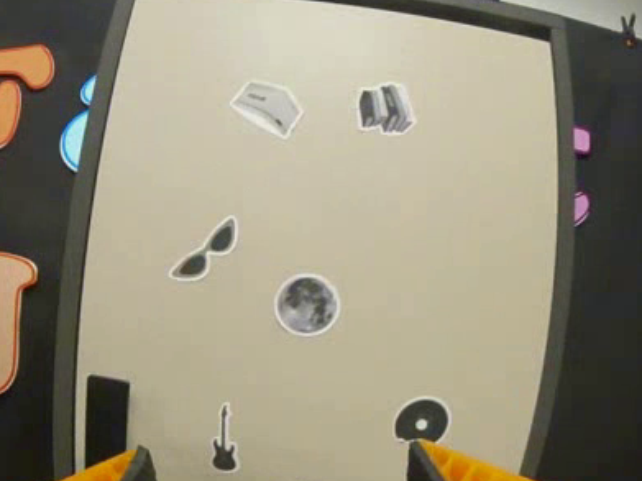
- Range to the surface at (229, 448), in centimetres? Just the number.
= 35.3
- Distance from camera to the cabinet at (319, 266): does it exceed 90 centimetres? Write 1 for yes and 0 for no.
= 0
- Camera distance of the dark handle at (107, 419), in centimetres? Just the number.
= 32.7
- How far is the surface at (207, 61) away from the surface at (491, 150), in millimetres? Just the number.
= 237
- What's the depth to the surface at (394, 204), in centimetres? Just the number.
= 38.7
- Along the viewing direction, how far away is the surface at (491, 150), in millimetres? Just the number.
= 402
